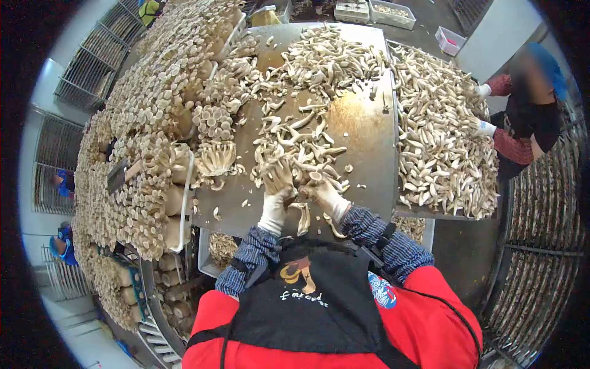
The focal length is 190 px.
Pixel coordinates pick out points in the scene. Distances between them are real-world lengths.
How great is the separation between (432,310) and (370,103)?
0.743 m

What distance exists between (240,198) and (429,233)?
1316mm

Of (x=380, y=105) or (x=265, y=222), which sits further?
(x=380, y=105)

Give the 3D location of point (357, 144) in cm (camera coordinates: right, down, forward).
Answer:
(19.6, -15.1, 68.8)

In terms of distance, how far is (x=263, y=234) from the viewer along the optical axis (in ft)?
1.454

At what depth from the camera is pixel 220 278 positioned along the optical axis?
1.252ft

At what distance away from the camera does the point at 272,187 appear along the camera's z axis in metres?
0.473

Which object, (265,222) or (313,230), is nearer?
(265,222)

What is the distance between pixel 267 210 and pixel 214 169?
323 millimetres

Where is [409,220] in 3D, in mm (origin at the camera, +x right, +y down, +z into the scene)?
(767, 269, 1223)

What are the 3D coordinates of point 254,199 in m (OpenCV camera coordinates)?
(-0.197, 0.059, 0.711)

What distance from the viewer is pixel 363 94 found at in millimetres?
711

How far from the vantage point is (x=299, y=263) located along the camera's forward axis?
403mm

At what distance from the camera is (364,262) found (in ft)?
1.164

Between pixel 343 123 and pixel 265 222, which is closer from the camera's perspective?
pixel 265 222

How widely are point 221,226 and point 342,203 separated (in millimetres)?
531

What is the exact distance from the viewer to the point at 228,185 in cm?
72.5

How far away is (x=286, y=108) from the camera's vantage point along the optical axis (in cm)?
73.5

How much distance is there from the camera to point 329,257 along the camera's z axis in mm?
398

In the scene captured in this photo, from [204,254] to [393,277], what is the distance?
1544 mm

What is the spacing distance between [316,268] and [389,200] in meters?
0.419
